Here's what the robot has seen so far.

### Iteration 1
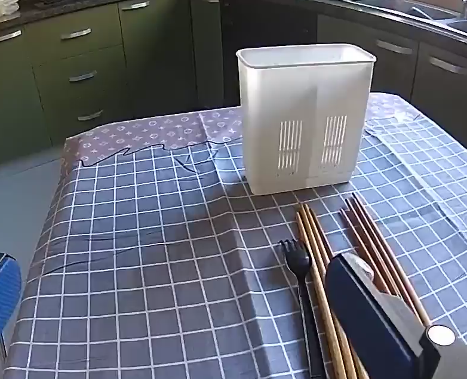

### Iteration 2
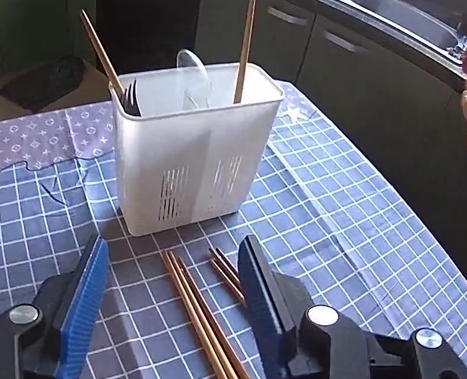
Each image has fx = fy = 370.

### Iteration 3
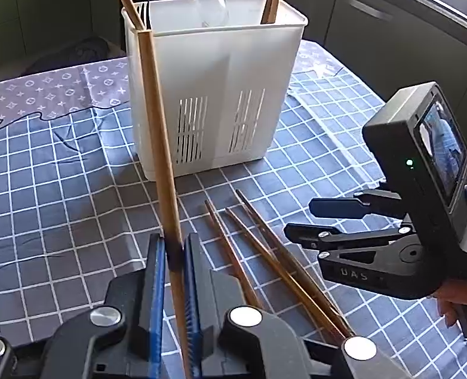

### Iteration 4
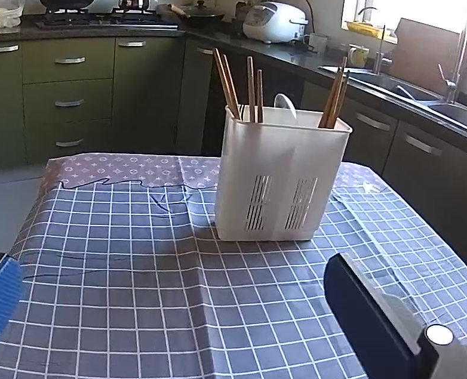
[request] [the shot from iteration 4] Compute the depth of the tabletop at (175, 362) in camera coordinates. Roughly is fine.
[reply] about 12 inches
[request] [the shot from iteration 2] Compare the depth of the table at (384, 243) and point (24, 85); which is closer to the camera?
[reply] the table at (384, 243)
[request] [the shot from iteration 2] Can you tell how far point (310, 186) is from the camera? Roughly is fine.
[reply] about 19 inches
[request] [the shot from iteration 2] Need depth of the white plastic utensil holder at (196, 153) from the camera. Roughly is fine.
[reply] about 12 inches
